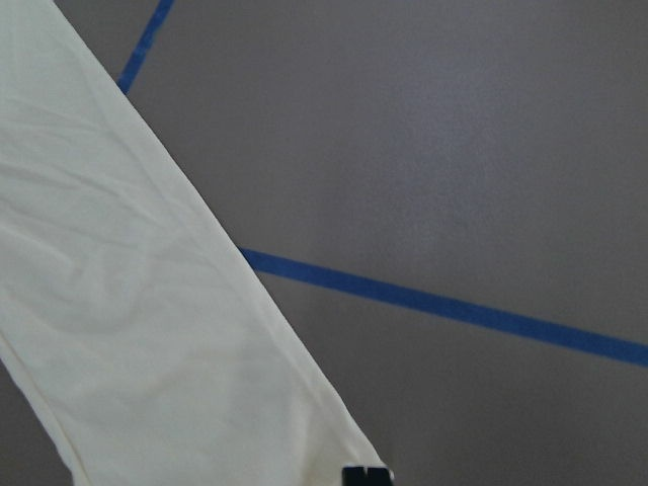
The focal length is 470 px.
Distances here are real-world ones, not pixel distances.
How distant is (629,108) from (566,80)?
0.037 metres

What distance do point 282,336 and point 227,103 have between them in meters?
0.144

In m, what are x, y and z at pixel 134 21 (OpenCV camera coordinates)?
(-0.126, -0.145, 0.309)

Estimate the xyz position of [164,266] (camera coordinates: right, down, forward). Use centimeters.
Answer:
(-8.4, 1.3, 24.5)

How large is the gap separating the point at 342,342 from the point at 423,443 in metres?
0.057

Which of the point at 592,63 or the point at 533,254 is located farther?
the point at 592,63

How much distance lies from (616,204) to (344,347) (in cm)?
15.9

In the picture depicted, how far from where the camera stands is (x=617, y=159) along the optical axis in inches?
9.87

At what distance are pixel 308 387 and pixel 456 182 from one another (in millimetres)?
131

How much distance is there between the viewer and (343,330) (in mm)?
228

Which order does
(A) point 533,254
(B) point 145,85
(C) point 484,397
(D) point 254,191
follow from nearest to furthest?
(C) point 484,397 → (A) point 533,254 → (D) point 254,191 → (B) point 145,85

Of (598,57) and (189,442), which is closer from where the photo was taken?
(189,442)

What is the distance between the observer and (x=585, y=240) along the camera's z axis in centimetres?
23.6

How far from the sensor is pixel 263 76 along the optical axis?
0.937ft

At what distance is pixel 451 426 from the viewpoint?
0.689ft

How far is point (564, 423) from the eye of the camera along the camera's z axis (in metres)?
0.208

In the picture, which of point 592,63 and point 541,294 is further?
point 592,63

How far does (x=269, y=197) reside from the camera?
0.256 metres

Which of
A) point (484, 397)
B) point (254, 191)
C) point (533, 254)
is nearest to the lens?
point (484, 397)

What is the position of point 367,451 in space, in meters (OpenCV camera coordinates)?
(0.018, 0.093, 0.207)

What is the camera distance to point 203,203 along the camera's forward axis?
0.258m

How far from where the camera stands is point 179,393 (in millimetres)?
222

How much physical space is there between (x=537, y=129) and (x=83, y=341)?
26.5 centimetres
